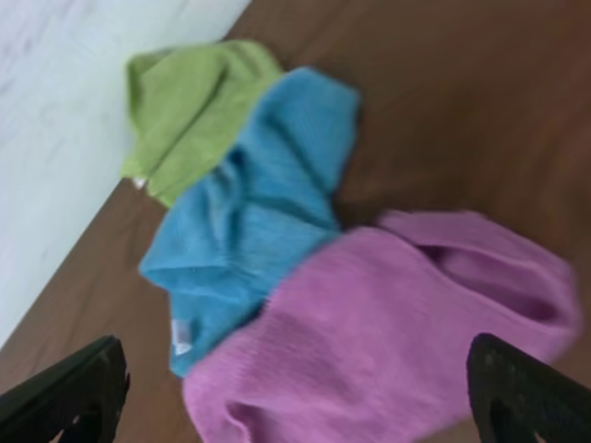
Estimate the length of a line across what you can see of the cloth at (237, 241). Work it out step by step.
Real size ≈ 22.8 cm
Opposite edges: (172, 320), (358, 96)
Size in pixels = √((358 - 172)² + (320 - 96)²) = 291 px
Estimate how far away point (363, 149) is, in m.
0.277
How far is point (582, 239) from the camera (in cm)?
19.7
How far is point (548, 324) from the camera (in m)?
0.176
